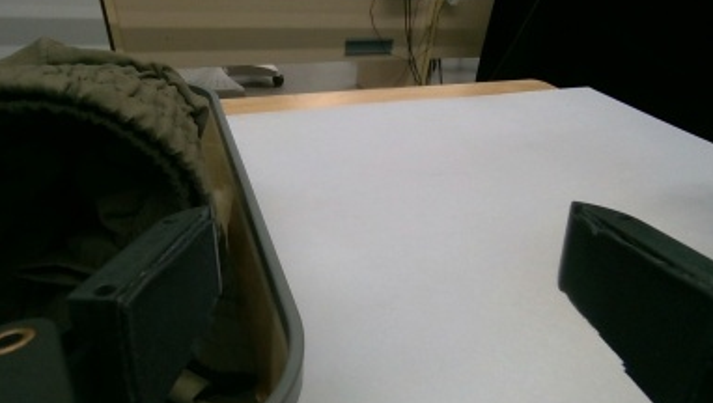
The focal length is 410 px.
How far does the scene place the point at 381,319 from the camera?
253 millimetres

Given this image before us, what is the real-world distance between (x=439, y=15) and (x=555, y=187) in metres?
1.511

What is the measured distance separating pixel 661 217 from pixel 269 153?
0.380 meters

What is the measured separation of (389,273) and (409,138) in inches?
8.50

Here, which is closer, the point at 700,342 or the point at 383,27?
the point at 700,342

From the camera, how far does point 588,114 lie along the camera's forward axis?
59.4 centimetres

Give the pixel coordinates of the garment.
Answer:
[92,96]

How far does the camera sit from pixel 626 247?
0.077 m

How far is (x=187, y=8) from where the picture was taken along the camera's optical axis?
51.18 inches

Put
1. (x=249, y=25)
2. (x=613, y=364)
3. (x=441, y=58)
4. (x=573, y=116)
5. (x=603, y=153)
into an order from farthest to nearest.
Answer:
(x=441, y=58)
(x=249, y=25)
(x=573, y=116)
(x=603, y=153)
(x=613, y=364)

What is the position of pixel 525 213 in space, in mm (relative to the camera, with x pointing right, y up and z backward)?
(151, -11, -367)

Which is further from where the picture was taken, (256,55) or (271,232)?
(256,55)

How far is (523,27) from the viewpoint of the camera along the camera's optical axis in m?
1.458

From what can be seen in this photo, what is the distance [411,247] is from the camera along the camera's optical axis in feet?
1.023

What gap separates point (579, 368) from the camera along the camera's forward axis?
24.1 cm

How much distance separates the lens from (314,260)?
28.8 cm

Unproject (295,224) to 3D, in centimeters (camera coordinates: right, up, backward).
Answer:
(-4.8, -1.8, -31.8)

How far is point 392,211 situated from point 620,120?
1.458ft
